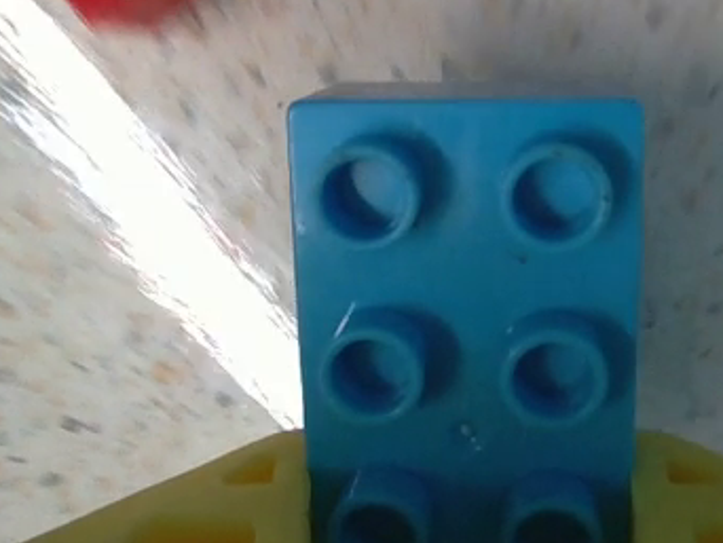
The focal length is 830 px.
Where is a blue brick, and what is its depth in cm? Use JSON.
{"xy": [470, 216], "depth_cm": 7.3}
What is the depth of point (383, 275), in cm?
7.5
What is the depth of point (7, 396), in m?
0.13
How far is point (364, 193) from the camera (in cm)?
7.5
